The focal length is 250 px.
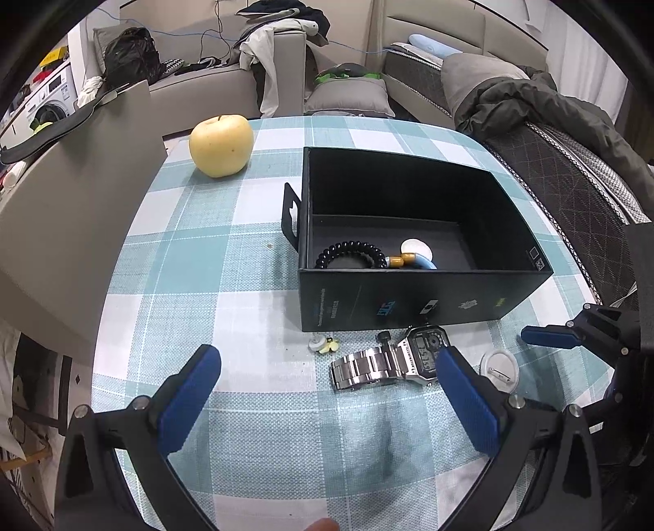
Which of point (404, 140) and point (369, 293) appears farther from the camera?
point (404, 140)

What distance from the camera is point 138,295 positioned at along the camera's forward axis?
172mm

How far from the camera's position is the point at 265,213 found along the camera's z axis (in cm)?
23.0

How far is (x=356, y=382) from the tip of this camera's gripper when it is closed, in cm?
3.0

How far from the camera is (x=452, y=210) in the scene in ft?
0.746

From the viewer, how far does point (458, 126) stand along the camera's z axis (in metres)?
0.624

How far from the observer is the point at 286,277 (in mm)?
192

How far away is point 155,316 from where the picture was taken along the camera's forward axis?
0.538 feet

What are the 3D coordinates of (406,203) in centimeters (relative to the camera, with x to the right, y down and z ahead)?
(7.5, -7.1, 22.0)

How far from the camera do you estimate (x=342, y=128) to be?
0.356m

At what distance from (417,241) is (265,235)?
0.136 m

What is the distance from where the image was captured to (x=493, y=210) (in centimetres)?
18.5

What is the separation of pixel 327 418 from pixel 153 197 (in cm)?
29.9

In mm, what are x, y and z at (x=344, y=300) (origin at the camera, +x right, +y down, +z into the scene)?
(9, 11, 132)

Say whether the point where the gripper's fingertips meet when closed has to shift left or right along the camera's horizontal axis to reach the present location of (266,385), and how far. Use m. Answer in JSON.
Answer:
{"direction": "left", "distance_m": 0.038}

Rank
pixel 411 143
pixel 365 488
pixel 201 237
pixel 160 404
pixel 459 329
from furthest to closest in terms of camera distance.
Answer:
pixel 411 143 → pixel 201 237 → pixel 459 329 → pixel 365 488 → pixel 160 404

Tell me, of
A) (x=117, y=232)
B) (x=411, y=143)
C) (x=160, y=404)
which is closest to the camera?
(x=160, y=404)

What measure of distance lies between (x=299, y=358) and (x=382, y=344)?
0.057m

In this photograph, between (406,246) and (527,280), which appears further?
(406,246)

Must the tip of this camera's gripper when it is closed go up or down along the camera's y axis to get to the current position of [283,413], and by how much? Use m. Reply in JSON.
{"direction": "down", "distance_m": 0.048}

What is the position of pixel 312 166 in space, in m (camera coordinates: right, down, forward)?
(-0.011, -0.089, 0.185)

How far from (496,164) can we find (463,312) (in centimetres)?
38.0

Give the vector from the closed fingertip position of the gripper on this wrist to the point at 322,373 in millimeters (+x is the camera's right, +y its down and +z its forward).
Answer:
(-3, 26, 24)

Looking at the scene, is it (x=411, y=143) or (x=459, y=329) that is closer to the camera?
(x=459, y=329)

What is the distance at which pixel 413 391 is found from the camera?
15.0 centimetres

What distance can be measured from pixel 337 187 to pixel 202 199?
0.147 meters

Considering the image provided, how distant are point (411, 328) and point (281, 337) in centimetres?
9.0
